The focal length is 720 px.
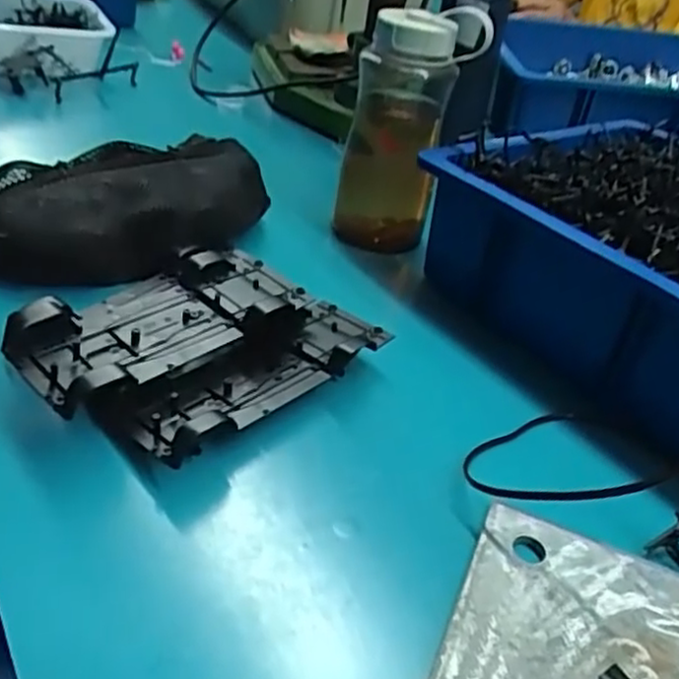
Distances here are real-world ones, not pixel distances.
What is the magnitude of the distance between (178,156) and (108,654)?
0.440 m

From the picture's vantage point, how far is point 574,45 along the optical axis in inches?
45.90

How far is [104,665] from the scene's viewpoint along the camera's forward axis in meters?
0.314

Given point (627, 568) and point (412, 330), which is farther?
point (412, 330)

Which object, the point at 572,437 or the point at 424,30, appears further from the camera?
the point at 424,30

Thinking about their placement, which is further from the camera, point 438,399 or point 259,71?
point 259,71

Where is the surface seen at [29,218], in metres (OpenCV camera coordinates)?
(-0.232, -0.090, 0.535)

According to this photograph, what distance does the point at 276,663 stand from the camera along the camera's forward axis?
1.080ft

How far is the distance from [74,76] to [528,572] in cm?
78.9

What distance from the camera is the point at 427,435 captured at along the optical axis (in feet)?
1.543

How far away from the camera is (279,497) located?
415mm

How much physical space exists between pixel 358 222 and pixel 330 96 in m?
0.315

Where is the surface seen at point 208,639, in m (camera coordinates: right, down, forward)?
(-0.061, 0.140, 0.334)

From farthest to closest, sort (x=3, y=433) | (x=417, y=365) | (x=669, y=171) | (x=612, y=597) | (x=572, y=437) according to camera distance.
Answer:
(x=669, y=171)
(x=417, y=365)
(x=572, y=437)
(x=3, y=433)
(x=612, y=597)

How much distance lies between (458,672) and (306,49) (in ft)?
2.982

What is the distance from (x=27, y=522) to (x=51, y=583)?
44 mm

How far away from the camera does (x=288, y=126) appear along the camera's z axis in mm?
947

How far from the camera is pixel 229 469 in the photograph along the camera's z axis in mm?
430

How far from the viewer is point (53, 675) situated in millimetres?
304

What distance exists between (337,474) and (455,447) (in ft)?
0.269

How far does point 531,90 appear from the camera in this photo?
90.2 cm

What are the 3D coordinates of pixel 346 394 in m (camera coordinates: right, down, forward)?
(0.005, 0.038, 0.498)

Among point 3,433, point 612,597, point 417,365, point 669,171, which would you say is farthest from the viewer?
point 669,171
